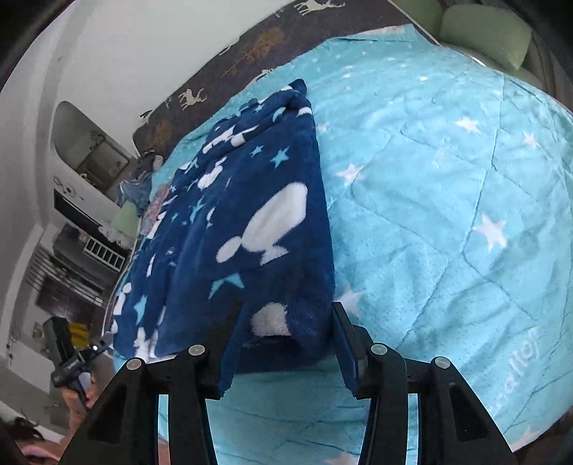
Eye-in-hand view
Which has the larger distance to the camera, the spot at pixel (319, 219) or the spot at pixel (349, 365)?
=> the spot at pixel (319, 219)
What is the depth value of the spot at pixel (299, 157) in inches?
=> 7.3 inches
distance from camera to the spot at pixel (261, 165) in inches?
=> 8.8 inches
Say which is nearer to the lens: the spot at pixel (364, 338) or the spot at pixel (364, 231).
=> the spot at pixel (364, 338)
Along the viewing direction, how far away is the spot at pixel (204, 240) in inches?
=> 8.1 inches
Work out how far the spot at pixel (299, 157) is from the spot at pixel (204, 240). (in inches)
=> 4.7 inches
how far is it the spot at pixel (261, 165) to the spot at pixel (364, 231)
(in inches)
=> 5.6 inches
